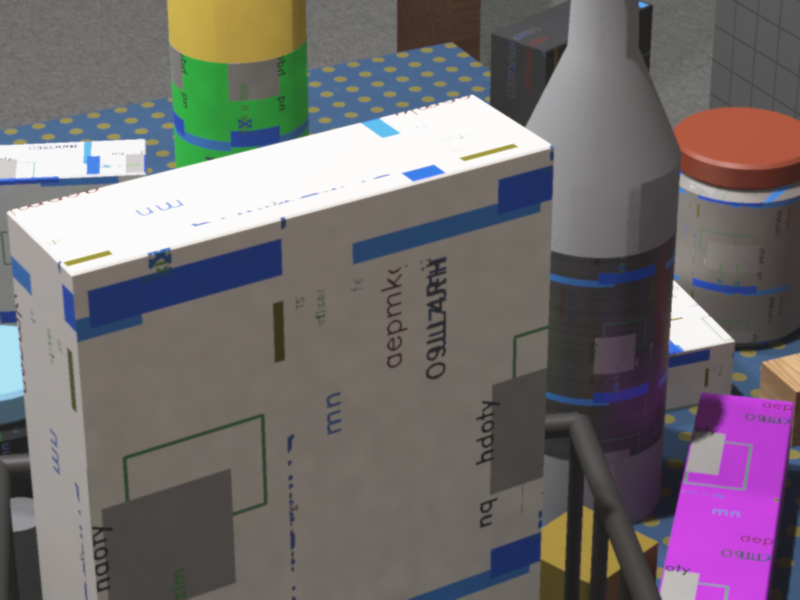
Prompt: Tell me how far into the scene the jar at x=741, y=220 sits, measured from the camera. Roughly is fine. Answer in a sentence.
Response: Measured from the camera, the jar at x=741, y=220 is 1.2 m away.

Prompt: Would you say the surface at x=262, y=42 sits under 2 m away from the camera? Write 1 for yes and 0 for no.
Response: 1

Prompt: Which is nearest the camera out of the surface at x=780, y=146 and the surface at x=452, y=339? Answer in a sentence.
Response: For the surface at x=780, y=146 versus the surface at x=452, y=339, closer to the camera is the surface at x=452, y=339.

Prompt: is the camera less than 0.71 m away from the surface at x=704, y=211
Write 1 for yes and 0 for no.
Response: 0

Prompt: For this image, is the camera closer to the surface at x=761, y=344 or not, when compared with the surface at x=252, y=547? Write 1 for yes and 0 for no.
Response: 0

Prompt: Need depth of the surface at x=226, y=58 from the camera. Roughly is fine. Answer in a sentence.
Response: The surface at x=226, y=58 lies at roughly 1.3 m from the camera.

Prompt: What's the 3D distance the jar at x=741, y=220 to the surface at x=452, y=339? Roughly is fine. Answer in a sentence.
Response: The straight-line distance between the jar at x=741, y=220 and the surface at x=452, y=339 is 0.4 m.

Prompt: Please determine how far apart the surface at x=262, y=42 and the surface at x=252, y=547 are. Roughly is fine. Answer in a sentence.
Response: The distance of the surface at x=262, y=42 from the surface at x=252, y=547 is about 0.5 m.

